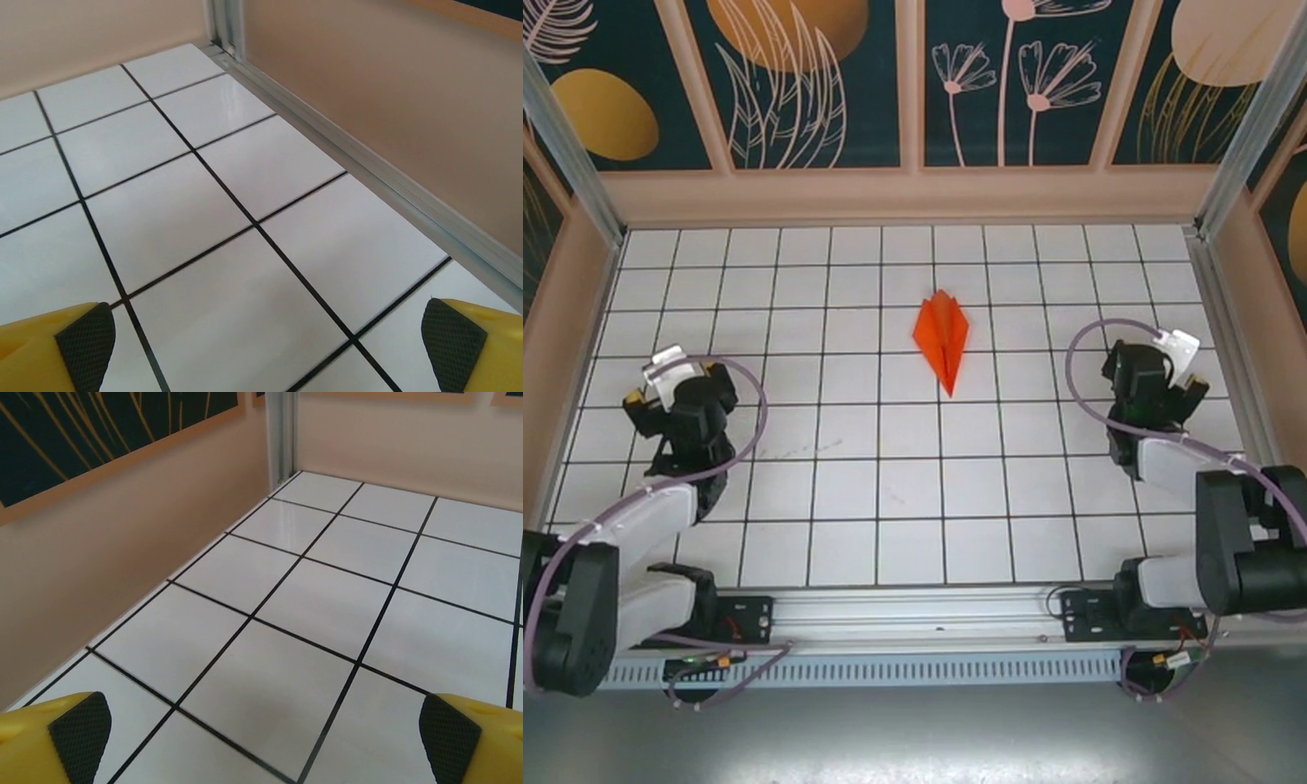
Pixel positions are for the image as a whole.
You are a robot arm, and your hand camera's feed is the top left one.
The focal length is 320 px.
1. Work out how far the gripper fingertips are from the metal rail near (360, 169). Use cm.
20.9 cm
